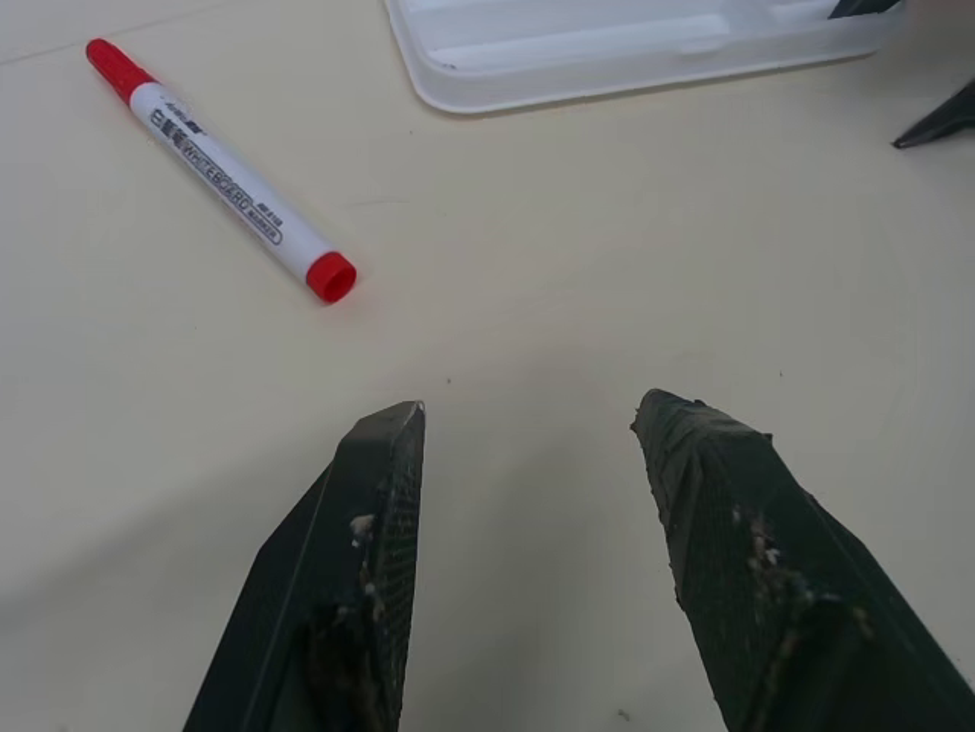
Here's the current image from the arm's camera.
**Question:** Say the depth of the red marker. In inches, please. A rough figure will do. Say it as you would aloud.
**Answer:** Six inches.

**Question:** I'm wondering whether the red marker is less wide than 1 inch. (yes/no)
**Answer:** Yes.

